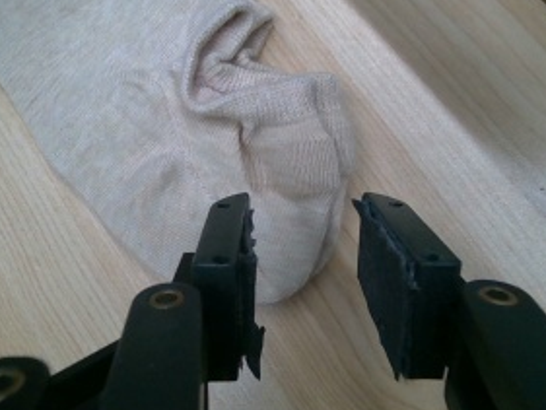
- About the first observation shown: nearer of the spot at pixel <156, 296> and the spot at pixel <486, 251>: spot at pixel <156, 296>
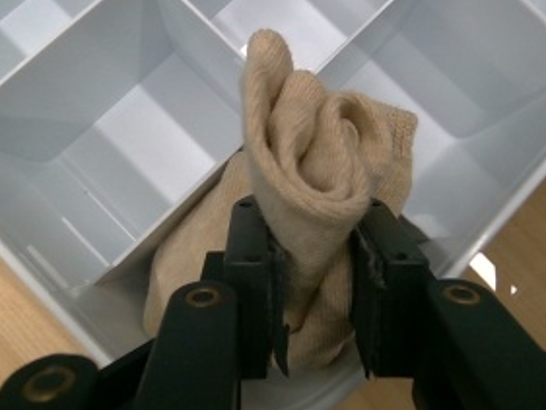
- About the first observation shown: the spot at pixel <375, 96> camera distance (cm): 13.7
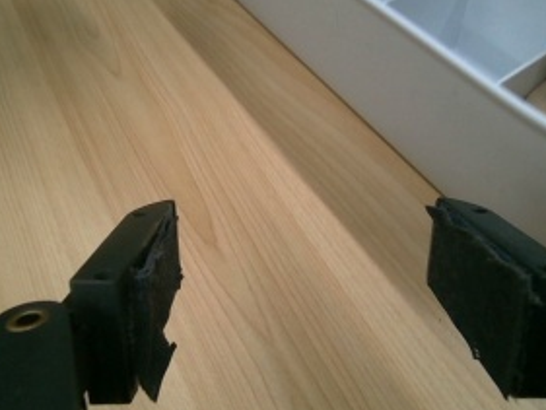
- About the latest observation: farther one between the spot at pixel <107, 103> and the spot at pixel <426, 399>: spot at pixel <107, 103>
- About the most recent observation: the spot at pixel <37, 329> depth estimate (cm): 6.3
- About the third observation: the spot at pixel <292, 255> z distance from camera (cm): 19.4
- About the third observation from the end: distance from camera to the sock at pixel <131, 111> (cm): 14.8
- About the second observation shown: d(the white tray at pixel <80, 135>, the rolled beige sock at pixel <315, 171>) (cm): 13.3
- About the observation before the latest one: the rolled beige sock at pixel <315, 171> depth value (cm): 8.0
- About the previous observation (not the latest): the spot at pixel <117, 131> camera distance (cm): 17.7
